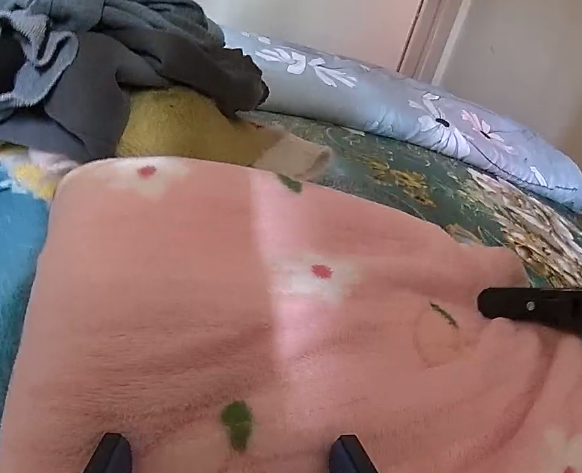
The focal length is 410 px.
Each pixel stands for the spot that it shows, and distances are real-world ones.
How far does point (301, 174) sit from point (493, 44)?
317.5 cm

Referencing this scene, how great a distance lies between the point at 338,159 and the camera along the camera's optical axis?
0.524 metres

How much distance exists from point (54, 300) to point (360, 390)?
4.42 inches

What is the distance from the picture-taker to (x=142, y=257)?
142mm

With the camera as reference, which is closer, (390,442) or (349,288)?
(390,442)

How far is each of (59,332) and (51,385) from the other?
19mm

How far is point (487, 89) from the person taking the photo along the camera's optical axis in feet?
9.211

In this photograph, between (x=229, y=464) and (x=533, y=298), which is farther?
(x=533, y=298)

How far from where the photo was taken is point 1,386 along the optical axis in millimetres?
152

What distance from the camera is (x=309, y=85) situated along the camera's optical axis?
26.16 inches

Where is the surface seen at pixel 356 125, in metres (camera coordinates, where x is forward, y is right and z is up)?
(0.671, 0.112, 0.190)

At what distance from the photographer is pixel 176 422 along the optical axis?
0.105m

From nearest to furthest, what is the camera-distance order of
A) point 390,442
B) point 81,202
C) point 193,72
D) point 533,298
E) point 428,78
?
point 390,442 → point 81,202 → point 533,298 → point 193,72 → point 428,78

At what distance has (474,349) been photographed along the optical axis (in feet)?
0.570

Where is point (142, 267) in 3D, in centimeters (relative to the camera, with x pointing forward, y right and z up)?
(13.9, -5.3, -1.0)

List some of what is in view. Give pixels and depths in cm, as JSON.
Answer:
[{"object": "light blue floral quilt", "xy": [396, 101], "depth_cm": 72.1}, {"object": "fluffy pink garment", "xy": [230, 347], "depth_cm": 12.7}]

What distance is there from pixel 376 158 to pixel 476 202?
0.544 feet

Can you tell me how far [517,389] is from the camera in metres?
0.161
